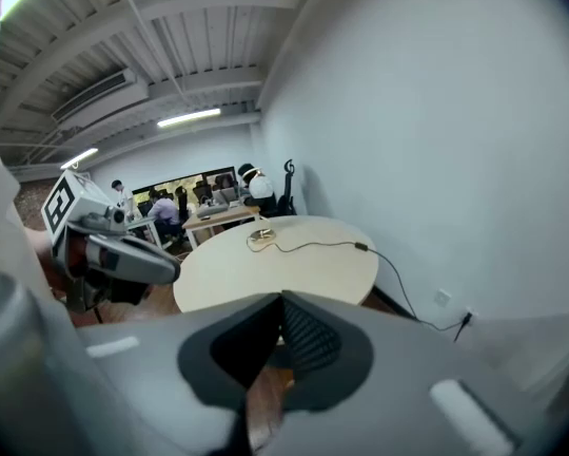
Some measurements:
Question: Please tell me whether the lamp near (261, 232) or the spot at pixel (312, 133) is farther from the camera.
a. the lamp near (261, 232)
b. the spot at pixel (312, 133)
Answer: b

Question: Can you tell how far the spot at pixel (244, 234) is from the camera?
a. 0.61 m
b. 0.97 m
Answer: b

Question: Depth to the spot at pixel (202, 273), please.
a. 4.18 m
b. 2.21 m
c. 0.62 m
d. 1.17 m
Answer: c

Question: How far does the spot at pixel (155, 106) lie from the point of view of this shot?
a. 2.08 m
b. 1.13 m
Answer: a

